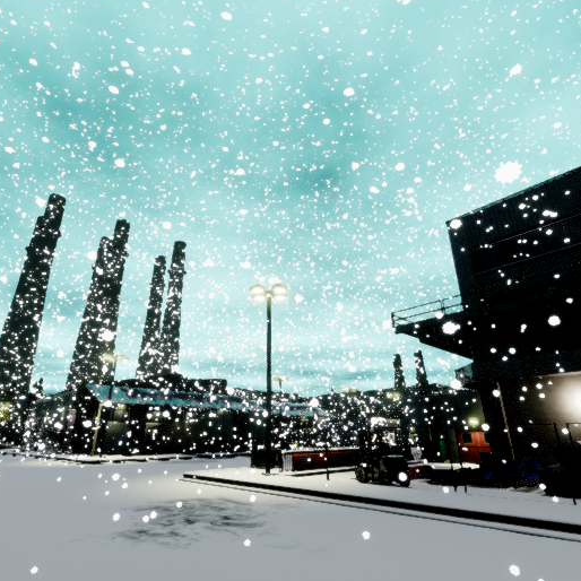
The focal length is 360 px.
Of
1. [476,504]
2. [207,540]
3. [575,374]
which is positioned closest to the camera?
[207,540]

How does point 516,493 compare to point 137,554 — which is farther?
point 516,493

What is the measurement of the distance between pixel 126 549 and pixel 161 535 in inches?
46.7

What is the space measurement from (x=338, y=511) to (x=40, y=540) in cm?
750

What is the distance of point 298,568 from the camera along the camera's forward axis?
234 inches

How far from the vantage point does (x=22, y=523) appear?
29.6 feet

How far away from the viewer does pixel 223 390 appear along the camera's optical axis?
5655 cm

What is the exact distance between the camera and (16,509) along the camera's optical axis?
10.9m

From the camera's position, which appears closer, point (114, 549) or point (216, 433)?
point (114, 549)

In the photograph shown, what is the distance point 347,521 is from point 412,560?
3.19 metres

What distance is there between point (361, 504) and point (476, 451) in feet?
66.1

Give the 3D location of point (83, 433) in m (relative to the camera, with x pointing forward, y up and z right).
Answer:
(41.46, -16.98, -24.45)

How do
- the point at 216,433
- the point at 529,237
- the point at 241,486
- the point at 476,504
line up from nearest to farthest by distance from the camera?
1. the point at 476,504
2. the point at 241,486
3. the point at 529,237
4. the point at 216,433

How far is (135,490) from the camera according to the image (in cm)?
1492

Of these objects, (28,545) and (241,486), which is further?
(241,486)

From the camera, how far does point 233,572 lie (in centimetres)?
575

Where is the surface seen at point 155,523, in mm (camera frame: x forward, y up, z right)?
(9015, -6010, -3470)

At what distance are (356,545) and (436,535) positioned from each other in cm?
205

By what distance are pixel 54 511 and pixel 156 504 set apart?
292 centimetres

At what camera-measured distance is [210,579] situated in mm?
5470

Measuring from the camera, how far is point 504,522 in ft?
28.5

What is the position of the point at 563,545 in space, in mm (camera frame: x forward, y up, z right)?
(7223, -5110, 5427)

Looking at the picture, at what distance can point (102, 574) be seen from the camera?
18.5 ft
